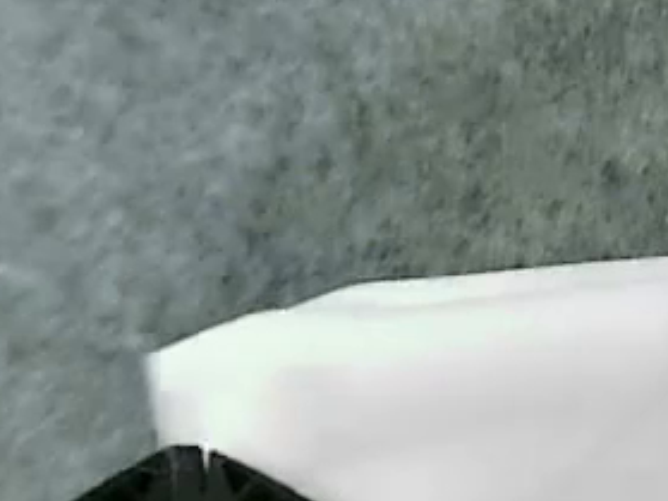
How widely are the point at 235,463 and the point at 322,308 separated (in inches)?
0.96

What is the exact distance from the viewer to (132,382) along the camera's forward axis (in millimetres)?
139

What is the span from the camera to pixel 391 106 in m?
0.144

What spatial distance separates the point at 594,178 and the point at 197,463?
0.065m

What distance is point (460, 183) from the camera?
0.479 feet

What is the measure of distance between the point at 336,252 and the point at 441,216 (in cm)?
1.5

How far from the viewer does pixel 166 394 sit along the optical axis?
0.139m

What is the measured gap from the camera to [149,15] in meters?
0.137

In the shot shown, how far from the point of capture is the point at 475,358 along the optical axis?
139 mm

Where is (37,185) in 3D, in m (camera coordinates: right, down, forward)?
(-0.037, -0.008, 0.135)

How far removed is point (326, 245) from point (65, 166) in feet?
0.115

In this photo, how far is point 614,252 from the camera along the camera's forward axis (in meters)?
0.150

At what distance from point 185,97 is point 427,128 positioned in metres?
0.032

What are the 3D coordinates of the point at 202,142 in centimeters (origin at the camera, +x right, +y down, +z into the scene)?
(-1.7, -1.4, 13.9)

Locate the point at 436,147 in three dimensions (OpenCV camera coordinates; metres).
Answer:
(0.013, -0.013, 0.145)

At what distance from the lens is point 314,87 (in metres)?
0.142

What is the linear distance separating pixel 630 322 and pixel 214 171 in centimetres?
5.7

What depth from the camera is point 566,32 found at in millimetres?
147
